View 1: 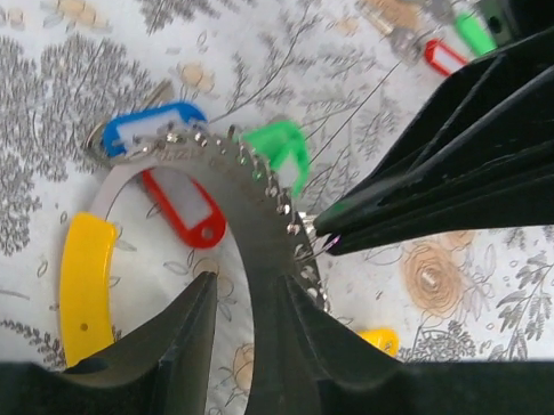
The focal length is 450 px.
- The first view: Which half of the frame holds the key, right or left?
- right
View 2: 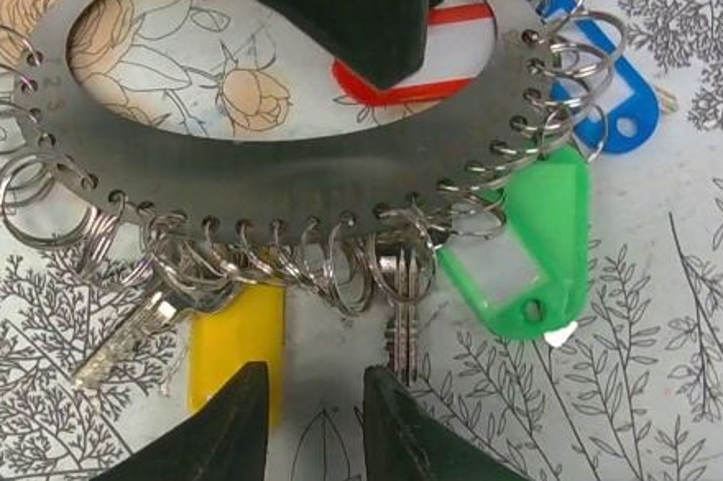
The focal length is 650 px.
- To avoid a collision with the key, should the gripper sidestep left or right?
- right
